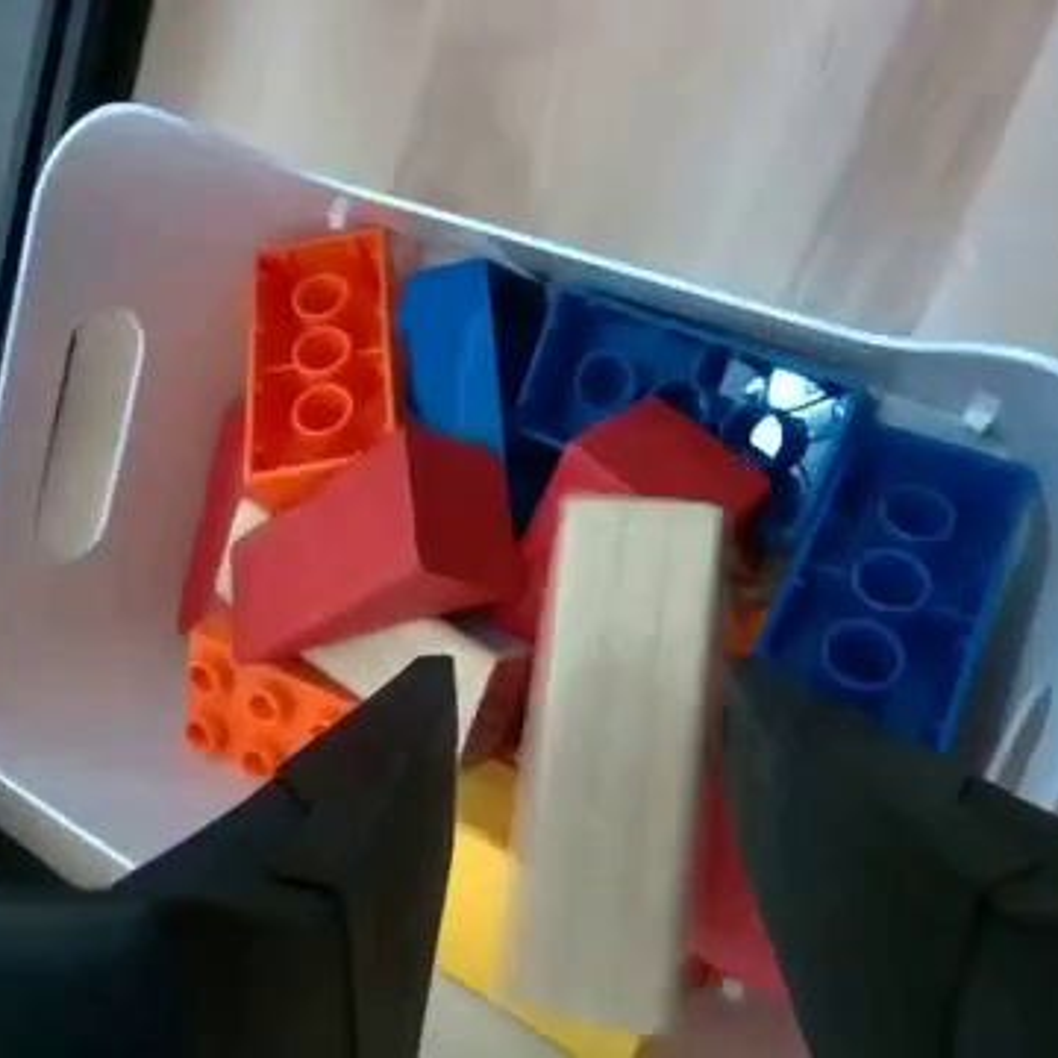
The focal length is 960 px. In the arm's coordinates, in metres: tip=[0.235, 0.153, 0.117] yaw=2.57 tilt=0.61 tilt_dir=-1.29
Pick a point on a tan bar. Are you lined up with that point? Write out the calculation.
Tan bar: at (606, 747)
Spot straight below the gripper: (666, 677)
Error right in the picture ≈ -0.008 m
Error up in the picture ≈ -0.010 m
Picture right, in the arm's axes = (cos(yaw), sin(yaw)) = (cos(2.57), sin(2.57)) = (-0.841, 0.541)
Picture up, in the arm's axes = (-sin(yaw), cos(yaw)) = (-0.541, -0.841)
Move = error right × picture right + error up × picture up = -0.008 × (-0.841, 0.541) + (-0.010) × (-0.541, -0.841) = (0.012, 0.004) m
Target = tip + move = (0.235, 0.153) + (0.012, 0.004) = (0.247, 0.157) m
Length of the move = √(0.012² + 0.004²) = 0.013 m
Lined up (within 0.02 m)? 0.013 < 0.02, so yes
